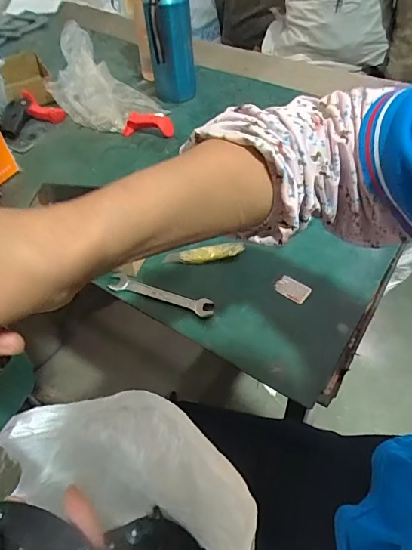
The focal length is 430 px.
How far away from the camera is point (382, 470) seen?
0.40 meters

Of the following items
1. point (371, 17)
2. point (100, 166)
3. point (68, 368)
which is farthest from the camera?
point (371, 17)

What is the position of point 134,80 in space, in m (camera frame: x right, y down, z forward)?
(-0.140, -0.381, 0.840)

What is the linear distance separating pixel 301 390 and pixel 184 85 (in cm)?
58.9

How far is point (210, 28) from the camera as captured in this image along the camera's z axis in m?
1.56

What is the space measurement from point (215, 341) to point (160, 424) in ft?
0.36

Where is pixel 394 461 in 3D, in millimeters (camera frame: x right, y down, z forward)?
(175, 173, 399)

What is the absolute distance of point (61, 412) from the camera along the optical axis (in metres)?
0.44

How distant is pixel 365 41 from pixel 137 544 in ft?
5.59

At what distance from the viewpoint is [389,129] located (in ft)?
0.82

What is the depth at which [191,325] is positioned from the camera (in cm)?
50.6

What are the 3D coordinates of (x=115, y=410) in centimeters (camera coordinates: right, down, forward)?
(-9.6, 14.4, 45.5)

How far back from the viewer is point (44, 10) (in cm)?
88.3

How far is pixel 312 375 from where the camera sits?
47.3cm

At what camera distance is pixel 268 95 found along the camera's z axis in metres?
0.90

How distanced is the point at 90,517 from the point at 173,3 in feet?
2.20

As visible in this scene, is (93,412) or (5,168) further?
(5,168)

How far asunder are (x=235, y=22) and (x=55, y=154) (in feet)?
5.74

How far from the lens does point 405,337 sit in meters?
1.46

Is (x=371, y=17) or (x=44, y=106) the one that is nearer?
(x=44, y=106)

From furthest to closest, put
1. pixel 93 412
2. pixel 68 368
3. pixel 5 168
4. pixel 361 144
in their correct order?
1. pixel 68 368
2. pixel 5 168
3. pixel 93 412
4. pixel 361 144

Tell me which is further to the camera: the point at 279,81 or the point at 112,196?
the point at 279,81

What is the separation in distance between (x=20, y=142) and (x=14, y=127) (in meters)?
0.03
